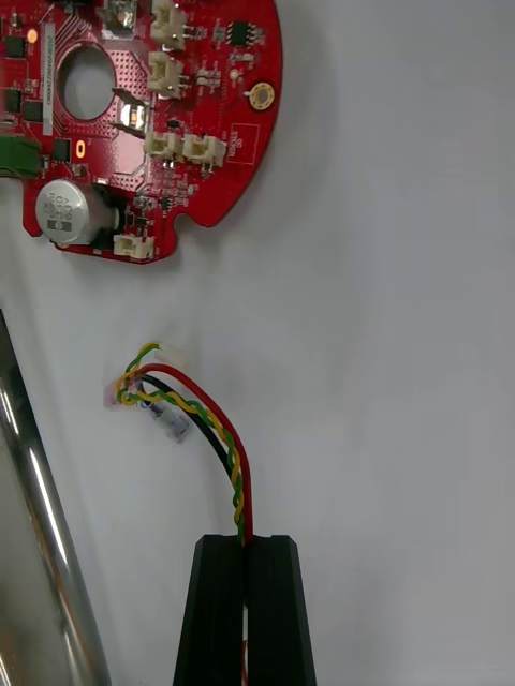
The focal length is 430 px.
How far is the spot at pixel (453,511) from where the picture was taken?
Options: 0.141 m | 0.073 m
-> 0.141 m
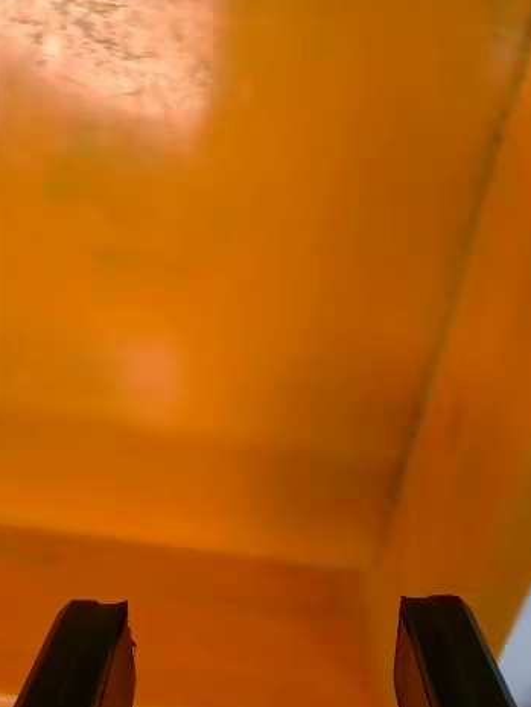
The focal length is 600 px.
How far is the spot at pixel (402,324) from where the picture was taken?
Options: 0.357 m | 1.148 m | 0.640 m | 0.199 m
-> 0.199 m
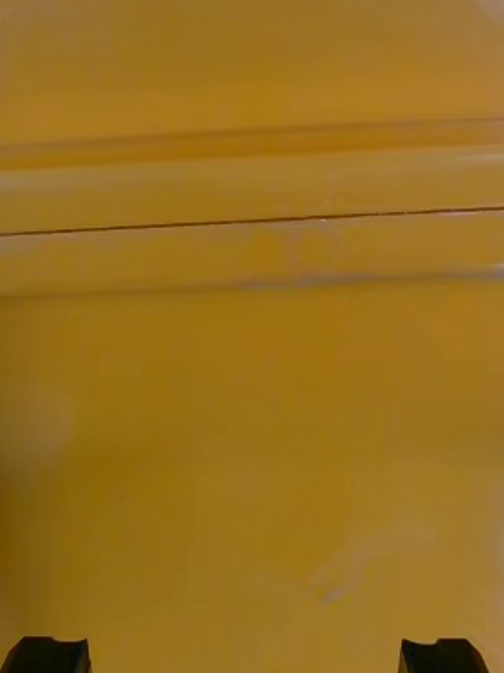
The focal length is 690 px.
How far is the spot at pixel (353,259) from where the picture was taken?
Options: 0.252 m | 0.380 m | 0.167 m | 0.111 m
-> 0.167 m
